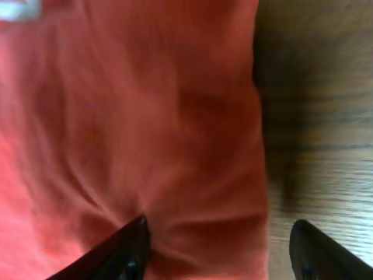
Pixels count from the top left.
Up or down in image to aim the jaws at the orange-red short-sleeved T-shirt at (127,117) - up
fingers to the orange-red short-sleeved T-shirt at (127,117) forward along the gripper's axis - 30 mm
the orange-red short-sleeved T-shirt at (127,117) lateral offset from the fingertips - left 39 mm
